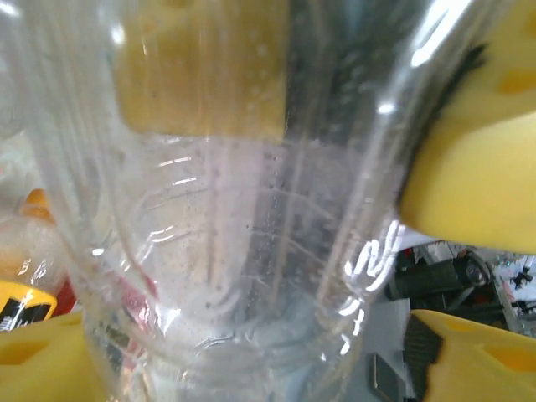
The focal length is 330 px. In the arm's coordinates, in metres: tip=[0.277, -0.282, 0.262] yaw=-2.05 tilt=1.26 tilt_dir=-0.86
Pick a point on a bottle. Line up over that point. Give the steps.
Bottle: at (34, 259)
Going straight down, the gripper lands: left of the image
Gap right in the image ~ -0.018 m, after correcting for the viewing angle (in raw pixels, the point is right of the landing spot)
Gap up in the image ~ 0.078 m
Image right, in the arm's axes = (cos(yaw), sin(yaw)) = (cos(-2.05), sin(-2.05)) = (-0.461, -0.887)
Image up, in the arm's axes = (-sin(yaw), cos(yaw)) = (0.887, -0.461)
Move = gap right * image right + gap up * image up = -0.018 * (-0.461, -0.887) + 0.078 * (0.887, -0.461) = (0.077, -0.020) m
Goal = tip + move = (0.277, -0.282) + (0.077, -0.020) = (0.354, -0.302) m
Distance to move = sqrt(0.077**2 + (-0.020)**2) = 0.080 m
Lined up already (within 0.02 m)? 0.080 >= 0.02, so no
